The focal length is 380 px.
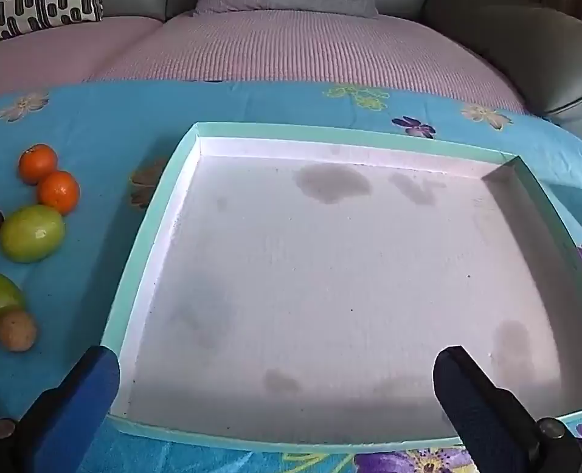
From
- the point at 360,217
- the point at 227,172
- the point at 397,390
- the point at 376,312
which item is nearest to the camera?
the point at 397,390

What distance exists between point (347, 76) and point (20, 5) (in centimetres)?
90.6

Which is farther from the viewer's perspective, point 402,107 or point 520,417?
point 402,107

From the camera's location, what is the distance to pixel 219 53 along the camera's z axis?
535mm

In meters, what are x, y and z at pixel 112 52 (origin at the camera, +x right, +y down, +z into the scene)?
(-0.337, -0.356, 0.595)

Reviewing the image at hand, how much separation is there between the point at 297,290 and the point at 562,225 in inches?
8.89

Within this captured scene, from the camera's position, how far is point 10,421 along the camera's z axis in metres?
0.057

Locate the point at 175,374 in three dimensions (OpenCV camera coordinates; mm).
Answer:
(-56, 67, 167)

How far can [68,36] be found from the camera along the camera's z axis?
648 mm

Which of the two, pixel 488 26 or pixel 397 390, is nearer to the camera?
pixel 397 390

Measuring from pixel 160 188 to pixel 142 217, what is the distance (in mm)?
29

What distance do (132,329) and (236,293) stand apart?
0.204 feet

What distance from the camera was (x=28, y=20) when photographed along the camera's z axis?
68.7 cm

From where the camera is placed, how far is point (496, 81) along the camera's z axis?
58.9 cm

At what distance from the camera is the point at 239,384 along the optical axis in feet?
0.550

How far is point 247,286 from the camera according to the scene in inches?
8.30

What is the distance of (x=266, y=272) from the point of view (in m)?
0.220

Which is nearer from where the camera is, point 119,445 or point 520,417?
point 520,417

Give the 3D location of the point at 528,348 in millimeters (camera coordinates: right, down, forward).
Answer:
(150, 69, 193)

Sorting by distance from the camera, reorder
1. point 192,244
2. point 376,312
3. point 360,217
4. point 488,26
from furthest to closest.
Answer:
1. point 488,26
2. point 360,217
3. point 192,244
4. point 376,312

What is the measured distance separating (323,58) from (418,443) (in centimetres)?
55.0

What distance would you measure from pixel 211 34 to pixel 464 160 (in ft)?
1.715

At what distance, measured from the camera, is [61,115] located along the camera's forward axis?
14.05 inches
